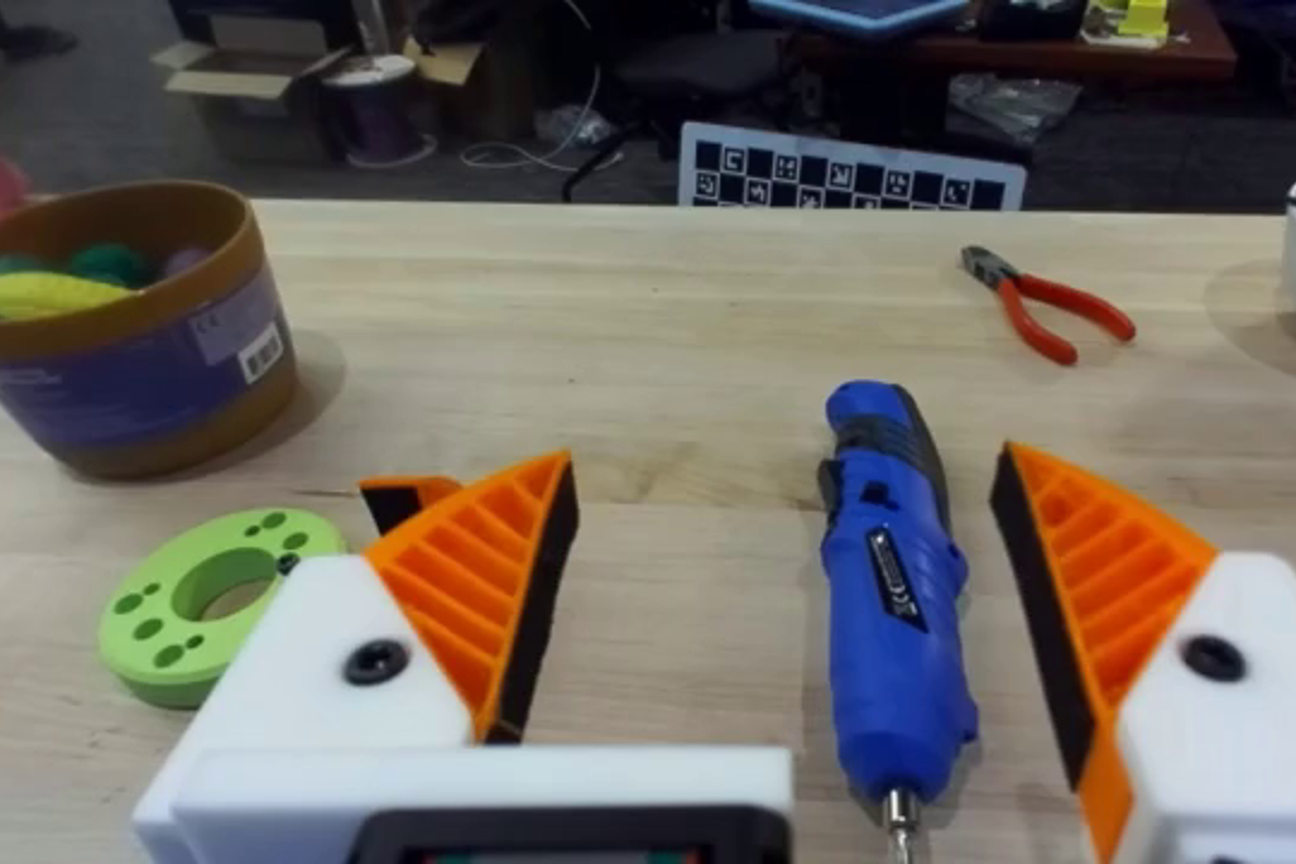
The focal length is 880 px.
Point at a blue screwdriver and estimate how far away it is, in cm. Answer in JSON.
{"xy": [903, 709], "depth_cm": 27.5}
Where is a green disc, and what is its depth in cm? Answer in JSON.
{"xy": [190, 601], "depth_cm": 35.0}
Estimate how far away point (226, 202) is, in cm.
44.6
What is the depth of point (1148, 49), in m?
1.27
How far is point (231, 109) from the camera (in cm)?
299.5
